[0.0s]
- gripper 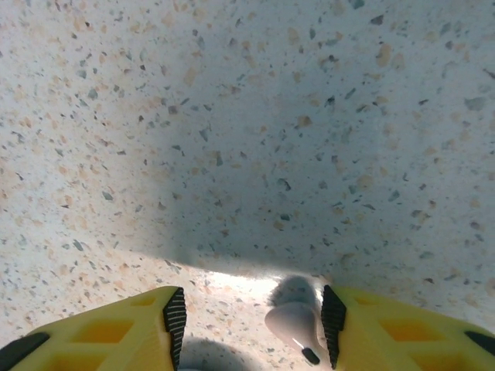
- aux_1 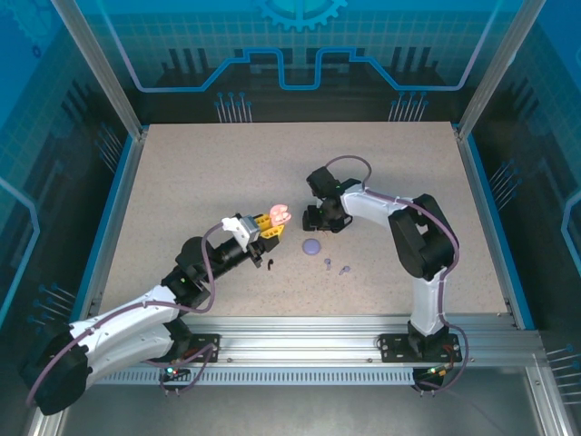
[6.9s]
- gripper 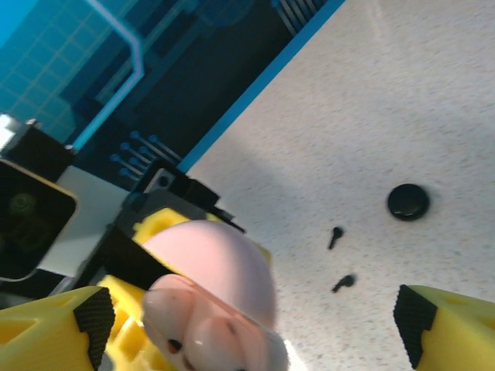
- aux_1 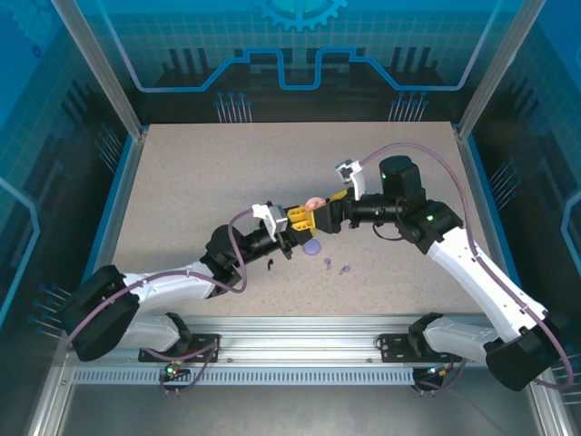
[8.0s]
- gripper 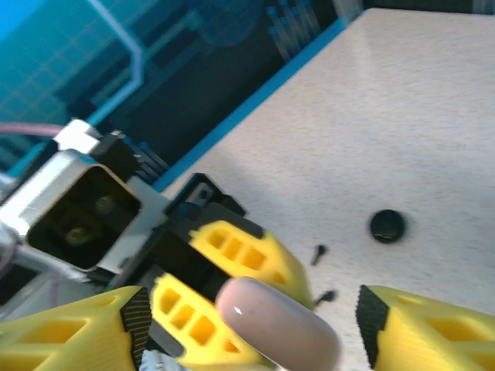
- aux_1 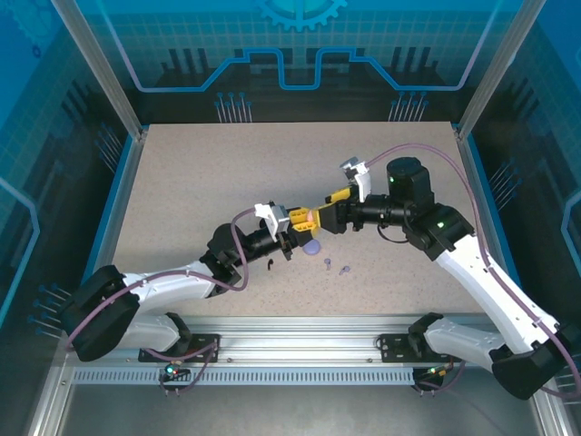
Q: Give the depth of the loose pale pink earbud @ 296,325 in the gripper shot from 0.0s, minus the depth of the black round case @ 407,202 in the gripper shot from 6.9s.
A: -270 mm
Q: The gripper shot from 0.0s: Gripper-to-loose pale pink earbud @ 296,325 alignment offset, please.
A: Right 13 mm, down 5 mm
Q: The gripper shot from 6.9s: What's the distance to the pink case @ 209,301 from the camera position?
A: Approximately 83 mm
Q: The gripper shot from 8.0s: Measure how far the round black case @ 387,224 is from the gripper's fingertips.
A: Approximately 355 mm
